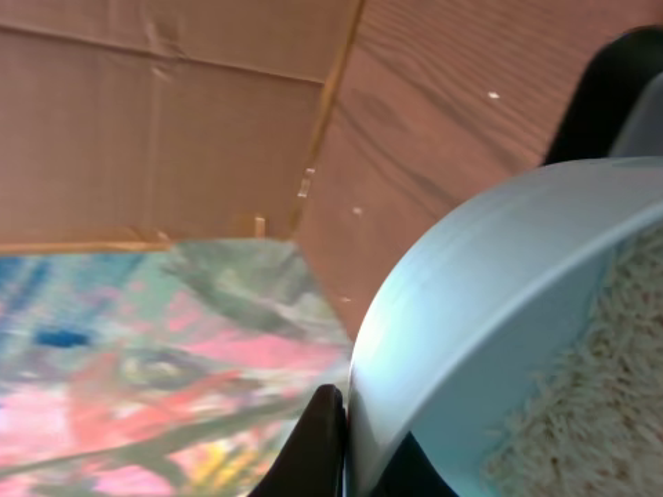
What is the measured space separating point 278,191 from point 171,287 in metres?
0.194

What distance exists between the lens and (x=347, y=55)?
46.8 centimetres

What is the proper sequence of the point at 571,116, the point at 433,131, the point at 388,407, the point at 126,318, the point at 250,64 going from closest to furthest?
the point at 388,407 < the point at 571,116 < the point at 433,131 < the point at 250,64 < the point at 126,318

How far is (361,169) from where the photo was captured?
0.455 meters

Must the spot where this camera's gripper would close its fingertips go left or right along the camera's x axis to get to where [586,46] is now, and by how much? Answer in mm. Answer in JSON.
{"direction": "right", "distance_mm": 144}

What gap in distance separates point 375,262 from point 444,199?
0.111 m

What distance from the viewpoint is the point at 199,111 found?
1.485 ft

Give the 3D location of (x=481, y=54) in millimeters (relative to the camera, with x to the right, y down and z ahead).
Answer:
(108, -139, 316)

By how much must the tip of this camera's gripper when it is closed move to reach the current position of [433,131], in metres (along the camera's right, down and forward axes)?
(0.080, -0.129, 0.267)

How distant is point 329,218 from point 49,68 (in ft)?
0.962

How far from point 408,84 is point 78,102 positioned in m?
0.291

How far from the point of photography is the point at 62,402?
65.2 centimetres

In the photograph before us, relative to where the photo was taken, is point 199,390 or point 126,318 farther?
point 199,390

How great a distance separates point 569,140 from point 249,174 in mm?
369

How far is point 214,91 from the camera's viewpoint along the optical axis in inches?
17.60

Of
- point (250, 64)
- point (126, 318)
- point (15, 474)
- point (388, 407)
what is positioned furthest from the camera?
point (15, 474)

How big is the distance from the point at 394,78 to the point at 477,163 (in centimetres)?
13.3

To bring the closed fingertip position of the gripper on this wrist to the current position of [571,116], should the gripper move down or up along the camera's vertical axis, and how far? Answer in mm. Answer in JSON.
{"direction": "up", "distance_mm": 100}

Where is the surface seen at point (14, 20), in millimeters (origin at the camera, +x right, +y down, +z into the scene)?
(-241, -174, 350)

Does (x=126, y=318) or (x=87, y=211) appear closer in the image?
(x=87, y=211)

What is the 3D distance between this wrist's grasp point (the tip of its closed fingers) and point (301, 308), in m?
0.651

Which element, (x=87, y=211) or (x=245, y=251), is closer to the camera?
(x=87, y=211)

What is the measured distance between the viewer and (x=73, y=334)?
1.906 ft

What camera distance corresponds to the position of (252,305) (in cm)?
68.6

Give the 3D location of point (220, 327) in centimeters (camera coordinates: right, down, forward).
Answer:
(-16.8, 12.1, 68.9)

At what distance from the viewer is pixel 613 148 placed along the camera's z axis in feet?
0.772

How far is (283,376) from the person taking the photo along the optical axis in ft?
2.794
